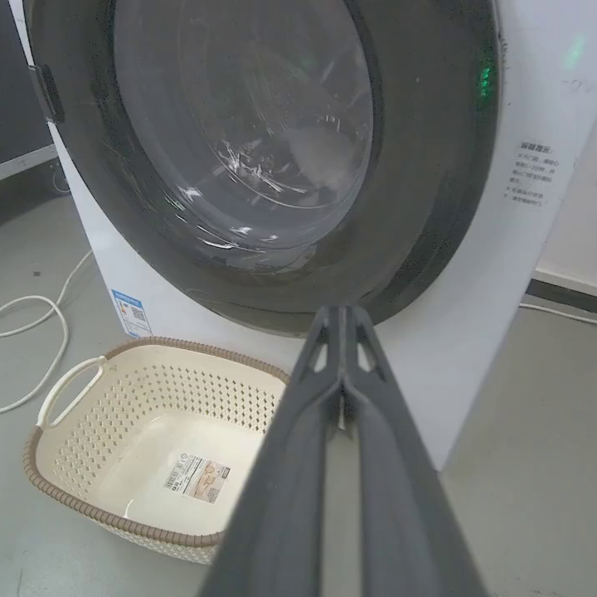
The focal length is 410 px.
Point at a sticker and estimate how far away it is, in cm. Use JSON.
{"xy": [196, 479], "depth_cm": 58.1}
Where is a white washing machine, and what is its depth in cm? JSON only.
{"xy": [321, 148], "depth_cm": 41.2}
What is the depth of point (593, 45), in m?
0.247
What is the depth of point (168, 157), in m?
0.486
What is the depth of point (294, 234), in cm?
46.0
